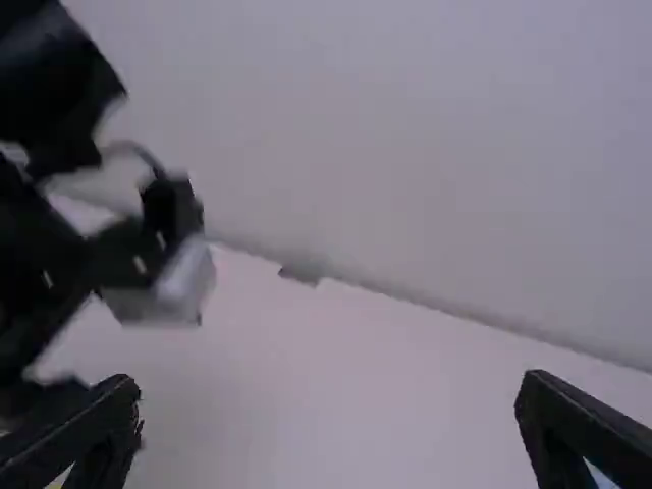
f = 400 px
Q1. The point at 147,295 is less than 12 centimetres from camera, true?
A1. No.

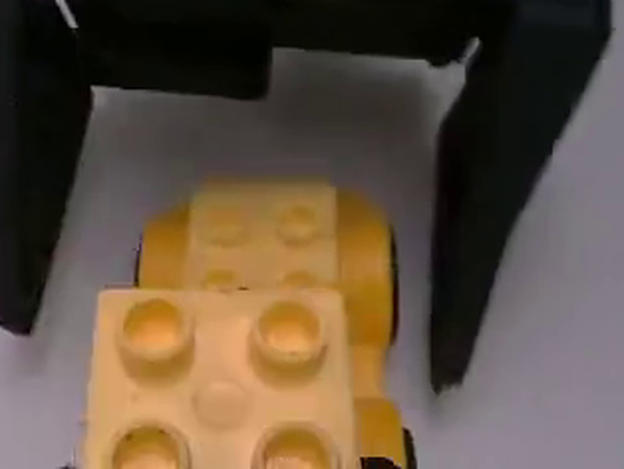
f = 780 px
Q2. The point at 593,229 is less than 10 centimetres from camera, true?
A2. No.

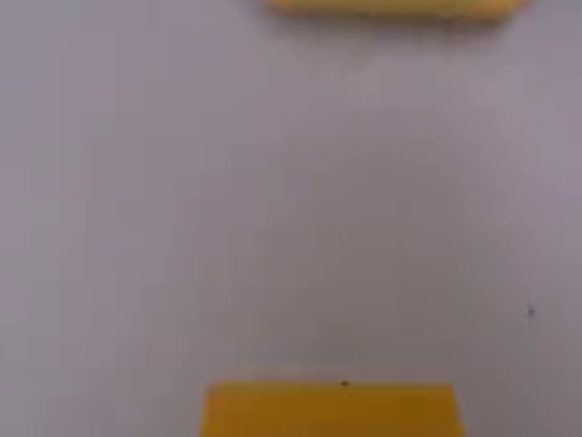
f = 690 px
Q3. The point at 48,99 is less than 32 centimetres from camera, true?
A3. Yes.

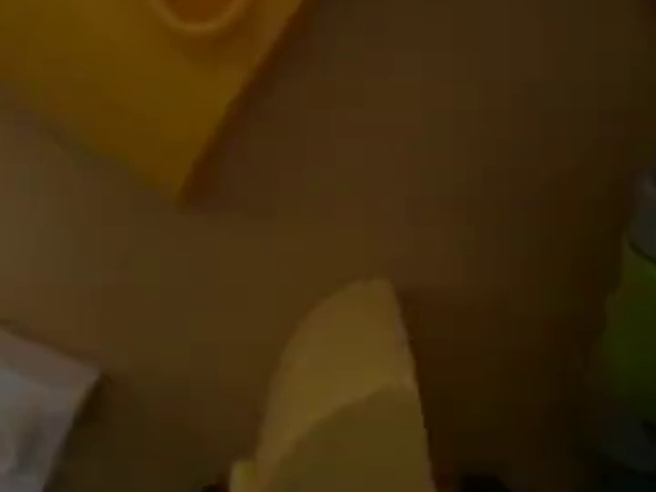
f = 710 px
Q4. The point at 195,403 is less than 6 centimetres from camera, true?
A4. No.

